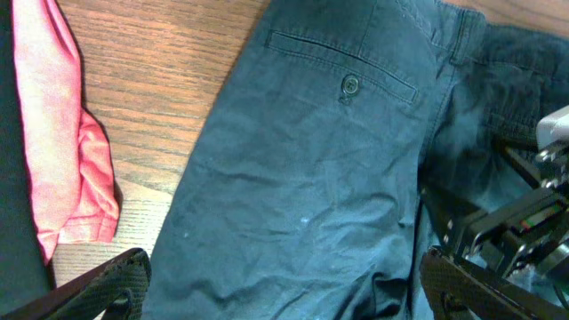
the black cloth located at <24, 276> left or right of hand = left
the metal button located at <350, 84> left-right offset (millimetres) = right by 56
TCP to the metal button located at <350, 84> along tool axis (millimetres) = 186
fingertips to the black cloth located at <24, 276> along approach axis (millimetres) = 85
